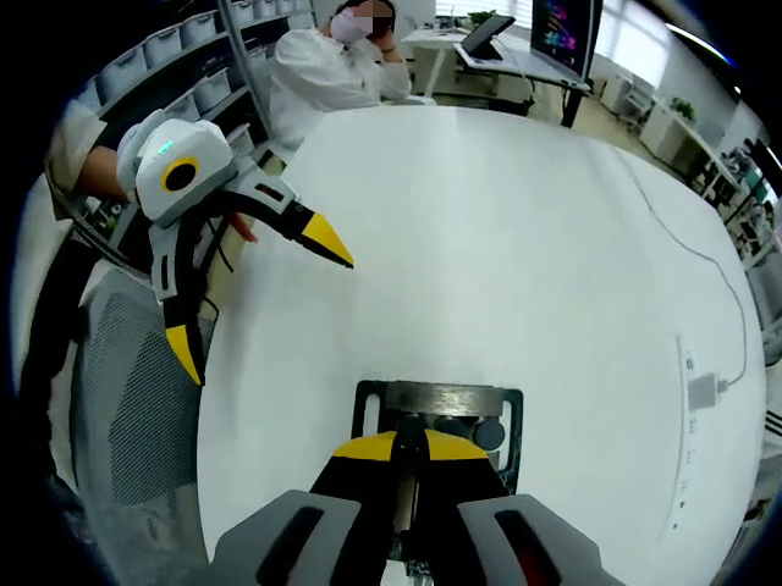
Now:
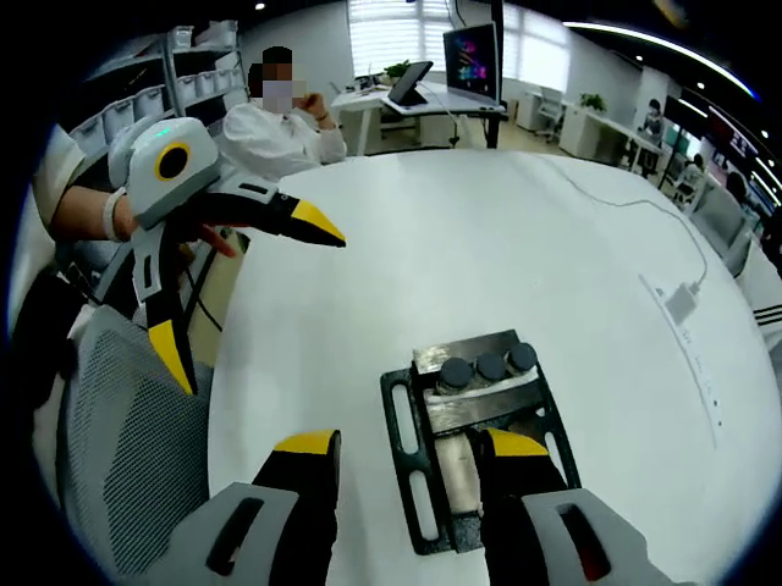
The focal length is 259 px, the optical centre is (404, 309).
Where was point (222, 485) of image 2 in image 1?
[209, 437]
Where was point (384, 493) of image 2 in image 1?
hidden
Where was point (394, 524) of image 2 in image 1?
hidden
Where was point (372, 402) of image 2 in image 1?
[346, 404]
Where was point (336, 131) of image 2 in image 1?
[403, 66]
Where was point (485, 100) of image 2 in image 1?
[569, 73]
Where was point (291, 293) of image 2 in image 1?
[298, 262]
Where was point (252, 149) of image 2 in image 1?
[303, 75]
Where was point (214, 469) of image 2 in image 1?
[204, 422]
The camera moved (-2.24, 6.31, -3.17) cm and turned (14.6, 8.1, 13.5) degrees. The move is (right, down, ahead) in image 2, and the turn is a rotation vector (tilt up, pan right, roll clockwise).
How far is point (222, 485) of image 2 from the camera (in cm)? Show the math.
In image 1: (209, 437)
Lens distortion: too large to triangulate
Depth by eye ≈ 14.7 cm
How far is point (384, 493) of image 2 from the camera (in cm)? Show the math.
In image 1: hidden, so can't triangulate
Depth by eye ≈ 15.4 cm
